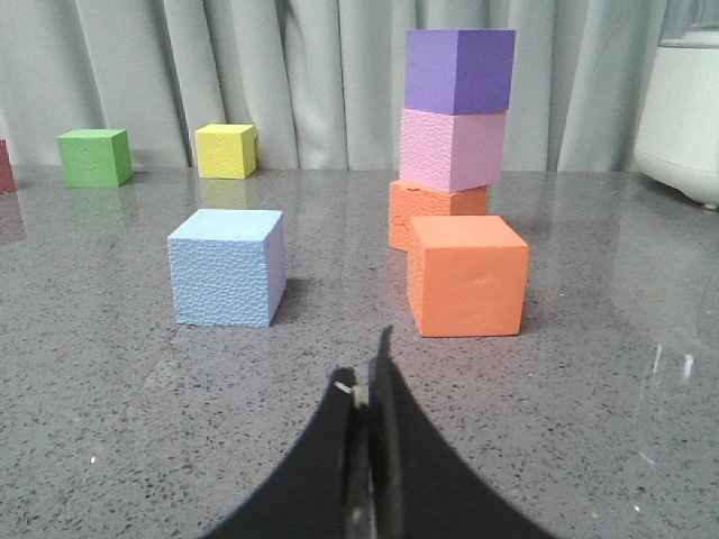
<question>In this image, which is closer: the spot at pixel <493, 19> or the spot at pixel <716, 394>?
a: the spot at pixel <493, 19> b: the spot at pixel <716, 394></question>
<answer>b</answer>
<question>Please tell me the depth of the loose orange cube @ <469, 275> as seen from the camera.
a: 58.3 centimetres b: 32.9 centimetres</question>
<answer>b</answer>
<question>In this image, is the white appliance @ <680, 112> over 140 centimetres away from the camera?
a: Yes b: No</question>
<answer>b</answer>
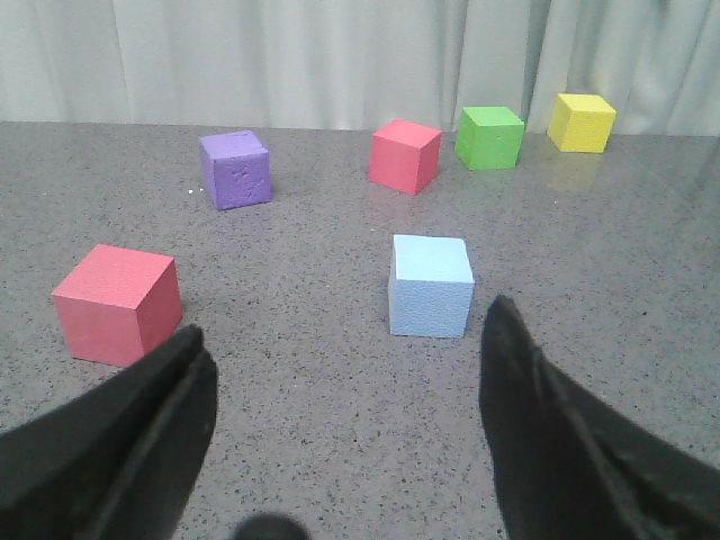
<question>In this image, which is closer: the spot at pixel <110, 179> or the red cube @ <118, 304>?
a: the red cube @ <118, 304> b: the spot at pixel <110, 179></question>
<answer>a</answer>
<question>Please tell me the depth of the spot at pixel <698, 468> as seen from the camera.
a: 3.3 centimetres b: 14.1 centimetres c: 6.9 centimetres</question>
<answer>c</answer>
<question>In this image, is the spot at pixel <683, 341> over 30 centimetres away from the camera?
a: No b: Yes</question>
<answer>b</answer>
